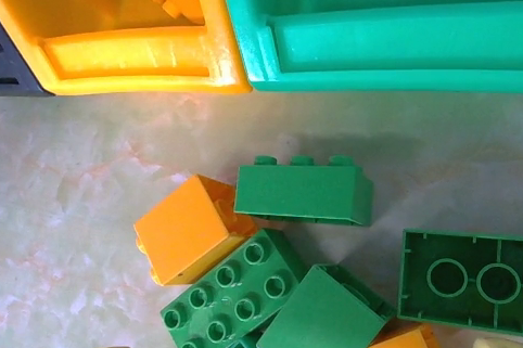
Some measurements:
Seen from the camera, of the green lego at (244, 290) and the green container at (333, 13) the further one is the green lego.
